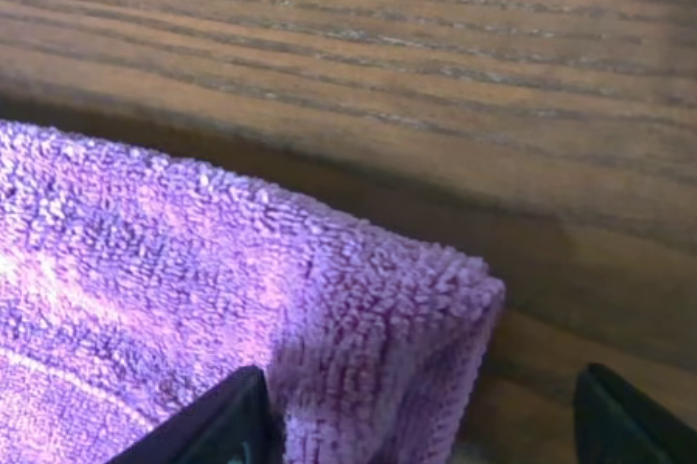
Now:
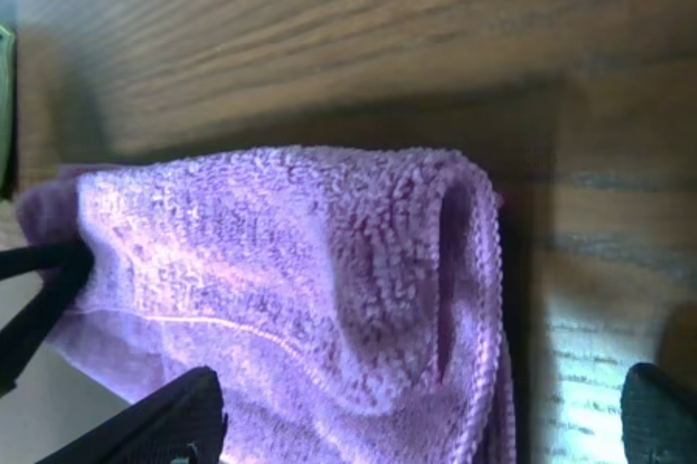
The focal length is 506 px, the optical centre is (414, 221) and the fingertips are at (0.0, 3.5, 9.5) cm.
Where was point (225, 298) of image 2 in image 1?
[31, 324]
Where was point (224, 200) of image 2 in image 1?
[116, 207]
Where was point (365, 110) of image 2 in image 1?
[322, 164]
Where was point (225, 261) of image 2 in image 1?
[78, 282]
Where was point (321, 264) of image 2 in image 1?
[257, 329]
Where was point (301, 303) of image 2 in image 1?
[182, 363]
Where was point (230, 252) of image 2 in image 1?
[99, 274]
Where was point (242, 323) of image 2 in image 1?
[54, 366]
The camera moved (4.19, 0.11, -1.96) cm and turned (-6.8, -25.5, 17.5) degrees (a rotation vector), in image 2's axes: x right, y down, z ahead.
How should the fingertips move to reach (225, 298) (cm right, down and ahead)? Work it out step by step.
Match in image 1: (31, 324)
Lens distortion: small
Without the rotation = (31, 324) rotated by (6.8, 25.5, -17.5) degrees = (340, 308)
Disparity in x = 340 - 225 = 115 px
Pixels from centre = 340 - 414 = -74 px
Depth = (focal length · move right - pixels from centre · move ahead) / disparity = (506 · 4.19 - (-74) · (-1.96)) / 115 = (2120.14 - 145.04) / 115 = 1975.1 / 115 = 17.2 cm
Right of the camera = (x - centre x) · depth / focal length = (225 - 414) · 17.2 / 506 = -6.4 cm
Down from the camera = (y - centre y) · depth / focal length = (298 - 221) · 17.2 / 506 = 2.6 cm
From the fingertips = (right, down, depth) - fingertips = (-6.4, 2.6, 17.2) - (0.0, 3.5, 9.5) = (-6.4, -0.9, 7.7) cm
Is that point where the fingertips would close? no
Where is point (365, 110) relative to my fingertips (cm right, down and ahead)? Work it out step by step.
Match in image 1: (322, 164)
Lens distortion: small
Without the rotation = (322, 164) rotated by (6.8, 25.5, -17.5) degrees = (525, 97)
Disparity in x = 525 - 365 = 160 px
Pixels from centre = 525 - 414 = 111 px
Depth = (focal length · move right - pixels from centre · move ahead) / disparity = (506 · 4.19 - 111 · (-1.96)) / 160 = (2120.14 - (-217.56)) / 160 = 2337.7 / 160 = 14.6 cm
Right of the camera = (x - centre x) · depth / focal length = (365 - 414) · 14.6 / 506 = -1.4 cm
Down from the camera = (y - centre y) · depth / focal length = (110 - 221) · 14.6 / 506 = -3.2 cm
From the fingertips = (right, down, depth) - fingertips = (-1.4, -3.2, 14.6) - (0.0, 3.5, 9.5) = (-1.4, -6.7, 5.1) cm
Is that point where the fingertips would close? no
